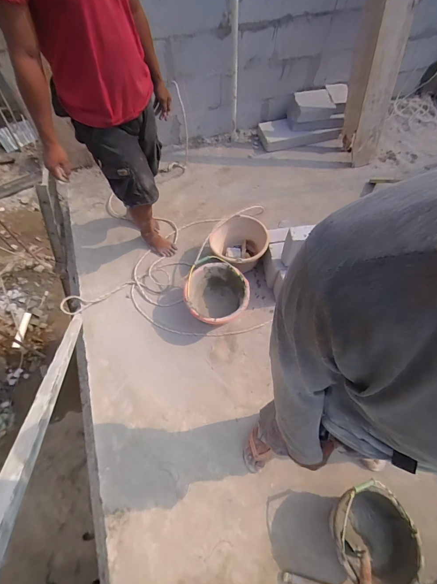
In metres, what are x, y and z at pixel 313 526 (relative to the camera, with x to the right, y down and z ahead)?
(0.359, 0.889, 1.189)

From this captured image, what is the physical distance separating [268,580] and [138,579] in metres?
0.465

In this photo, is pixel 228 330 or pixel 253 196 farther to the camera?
pixel 253 196

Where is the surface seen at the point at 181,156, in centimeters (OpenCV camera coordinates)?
(-26.6, -96.2, 220.4)

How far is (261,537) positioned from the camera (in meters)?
1.173

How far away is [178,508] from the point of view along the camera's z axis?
1.219 metres

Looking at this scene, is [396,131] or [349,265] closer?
[349,265]

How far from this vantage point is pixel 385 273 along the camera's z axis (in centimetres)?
16.9

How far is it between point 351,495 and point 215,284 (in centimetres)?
100.9

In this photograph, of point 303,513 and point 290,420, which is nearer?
point 290,420

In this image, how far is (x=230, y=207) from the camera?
1.978 metres

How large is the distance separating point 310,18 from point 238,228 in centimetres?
128.8

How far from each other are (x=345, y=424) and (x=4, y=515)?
546mm

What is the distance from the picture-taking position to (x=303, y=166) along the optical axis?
84.97 inches

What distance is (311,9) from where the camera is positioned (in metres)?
1.725

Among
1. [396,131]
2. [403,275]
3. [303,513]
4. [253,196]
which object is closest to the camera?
[403,275]

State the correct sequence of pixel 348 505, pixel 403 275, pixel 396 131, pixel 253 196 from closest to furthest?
1. pixel 403 275
2. pixel 348 505
3. pixel 253 196
4. pixel 396 131

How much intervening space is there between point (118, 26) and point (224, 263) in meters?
0.926

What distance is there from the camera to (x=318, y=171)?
212.9 cm

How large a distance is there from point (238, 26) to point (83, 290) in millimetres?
1653

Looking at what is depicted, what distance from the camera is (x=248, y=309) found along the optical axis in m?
1.631

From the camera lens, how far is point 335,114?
7.007ft

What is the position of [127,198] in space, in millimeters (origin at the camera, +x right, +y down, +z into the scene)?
(-375, -386, 1280)
